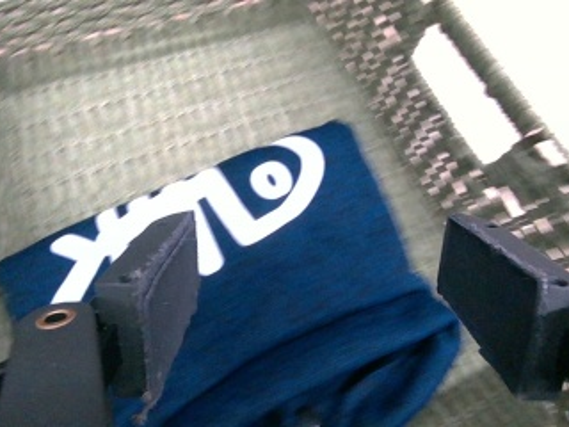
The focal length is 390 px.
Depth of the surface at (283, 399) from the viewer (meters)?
Roughly 0.205 m.
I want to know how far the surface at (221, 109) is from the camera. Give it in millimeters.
Around 293 mm.
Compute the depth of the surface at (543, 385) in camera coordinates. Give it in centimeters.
The camera is 7.1 cm from the surface at (543, 385).
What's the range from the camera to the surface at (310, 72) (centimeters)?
It's roughly 31.0 cm from the lens.
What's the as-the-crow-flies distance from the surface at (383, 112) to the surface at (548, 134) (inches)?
Best guess: 5.2 in.
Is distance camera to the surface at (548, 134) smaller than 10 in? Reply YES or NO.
YES
